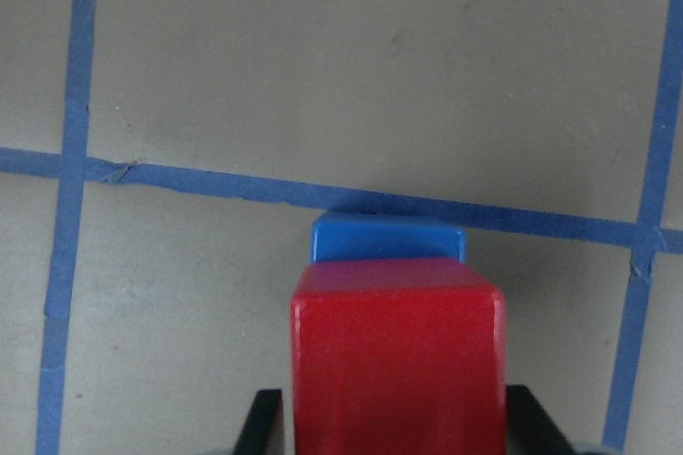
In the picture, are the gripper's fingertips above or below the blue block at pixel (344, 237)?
below

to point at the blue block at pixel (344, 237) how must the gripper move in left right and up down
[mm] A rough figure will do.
14 mm to the left, 51 mm up

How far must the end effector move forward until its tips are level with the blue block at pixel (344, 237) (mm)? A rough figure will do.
approx. 16 mm

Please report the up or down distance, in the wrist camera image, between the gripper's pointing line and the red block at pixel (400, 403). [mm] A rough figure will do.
18 mm up

